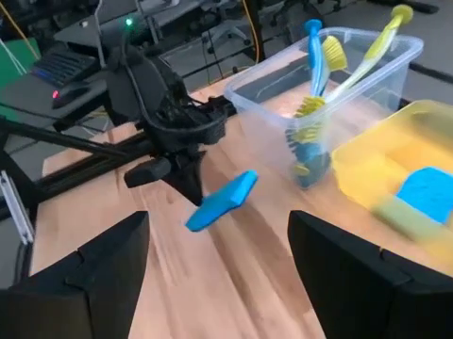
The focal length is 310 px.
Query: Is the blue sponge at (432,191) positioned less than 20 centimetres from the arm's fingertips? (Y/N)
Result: N
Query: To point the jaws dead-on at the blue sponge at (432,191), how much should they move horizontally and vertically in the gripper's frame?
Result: right: 30.2 centimetres, down: 11.2 centimetres
